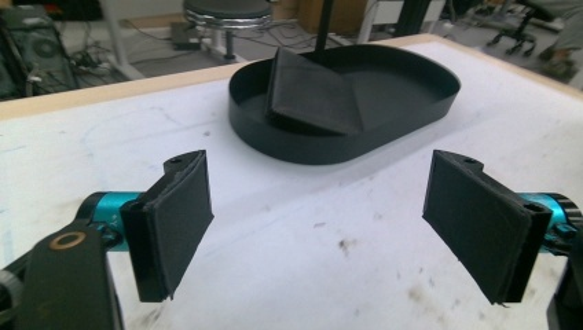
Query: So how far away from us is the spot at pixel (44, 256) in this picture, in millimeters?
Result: 57mm
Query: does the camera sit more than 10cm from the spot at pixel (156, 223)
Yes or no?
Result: no
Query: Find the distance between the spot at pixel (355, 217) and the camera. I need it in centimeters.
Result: 22.0cm
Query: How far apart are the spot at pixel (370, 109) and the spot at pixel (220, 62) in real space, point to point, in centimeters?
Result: 169.2cm
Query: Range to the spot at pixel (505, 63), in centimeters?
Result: 53.8cm
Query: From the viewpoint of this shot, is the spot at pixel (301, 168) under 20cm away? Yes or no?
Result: no
